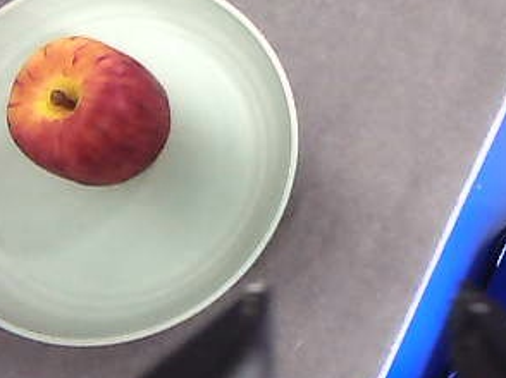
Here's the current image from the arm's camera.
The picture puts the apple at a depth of 36.0 cm.
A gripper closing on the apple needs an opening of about 7.8 cm.
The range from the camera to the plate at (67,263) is 40.4 cm.
